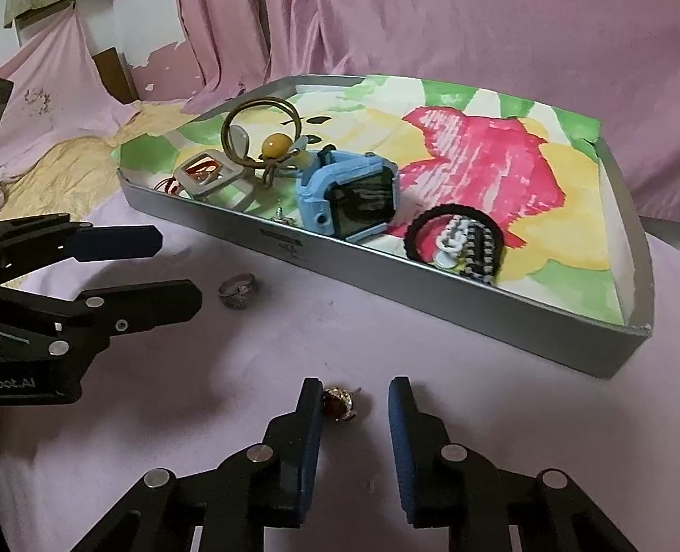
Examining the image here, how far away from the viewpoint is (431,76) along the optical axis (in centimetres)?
77.7

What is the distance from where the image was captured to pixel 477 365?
128 mm

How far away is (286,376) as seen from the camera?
0.13 metres

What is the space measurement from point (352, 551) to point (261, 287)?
0.12m

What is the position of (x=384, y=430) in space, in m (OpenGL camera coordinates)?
(0.016, -0.056, -0.114)

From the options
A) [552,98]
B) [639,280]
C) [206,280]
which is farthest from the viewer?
[552,98]

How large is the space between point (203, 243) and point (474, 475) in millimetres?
184

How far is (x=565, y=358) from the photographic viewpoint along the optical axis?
116mm

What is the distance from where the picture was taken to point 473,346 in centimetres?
13.4

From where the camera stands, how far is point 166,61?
1.54m

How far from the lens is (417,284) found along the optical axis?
0.13 m

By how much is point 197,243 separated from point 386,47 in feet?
2.79

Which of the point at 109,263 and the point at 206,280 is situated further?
the point at 109,263

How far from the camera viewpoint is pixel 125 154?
22.3 cm

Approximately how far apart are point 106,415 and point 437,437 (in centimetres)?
14.2

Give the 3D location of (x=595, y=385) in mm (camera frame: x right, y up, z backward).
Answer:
(112, -46, -113)

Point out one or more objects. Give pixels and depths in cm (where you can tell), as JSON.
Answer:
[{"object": "blue watch", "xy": [349, 193], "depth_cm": 15.9}, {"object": "silver tray", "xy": [460, 296], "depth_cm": 12.3}, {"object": "small gold-brown earring", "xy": [342, 404], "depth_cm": 11.6}, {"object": "silver ring", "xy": [239, 290]}, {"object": "black-and-white bracelet", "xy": [471, 245]}]

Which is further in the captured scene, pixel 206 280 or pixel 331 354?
pixel 206 280
